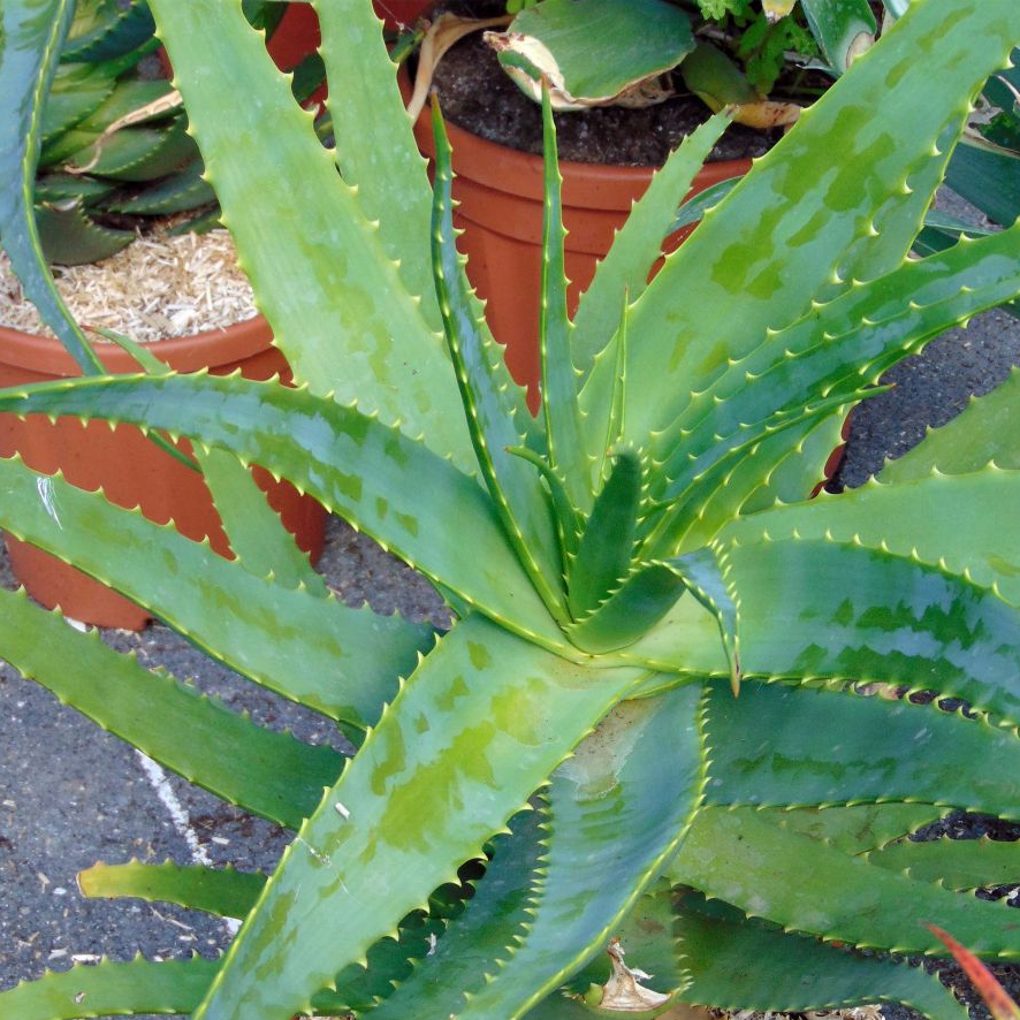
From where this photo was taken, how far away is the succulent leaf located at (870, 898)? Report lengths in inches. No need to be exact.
43
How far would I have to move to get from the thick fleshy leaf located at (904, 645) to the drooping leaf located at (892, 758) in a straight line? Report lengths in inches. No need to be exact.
4
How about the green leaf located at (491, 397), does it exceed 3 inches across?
no
